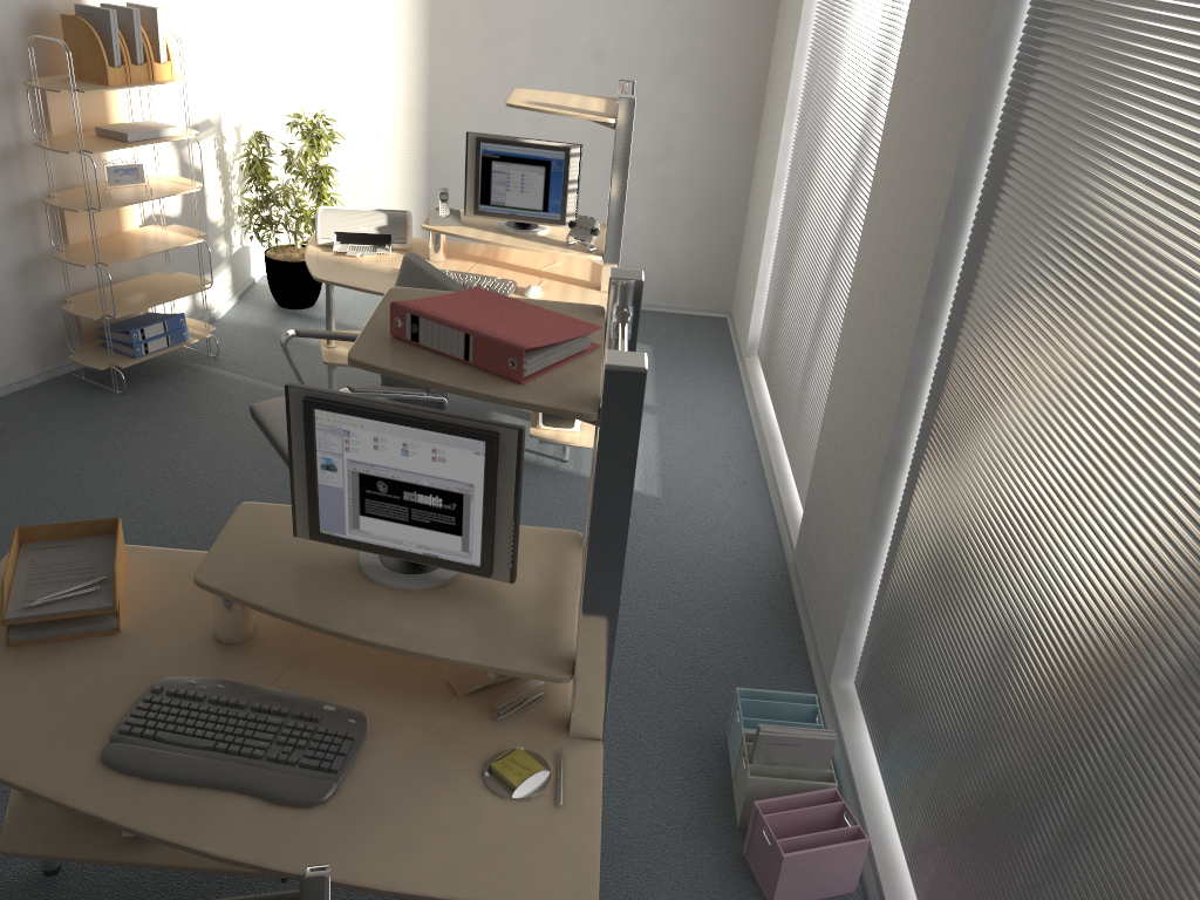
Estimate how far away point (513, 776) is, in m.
2.016
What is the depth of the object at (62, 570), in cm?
237.8
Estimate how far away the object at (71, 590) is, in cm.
229.7
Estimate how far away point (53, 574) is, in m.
2.354
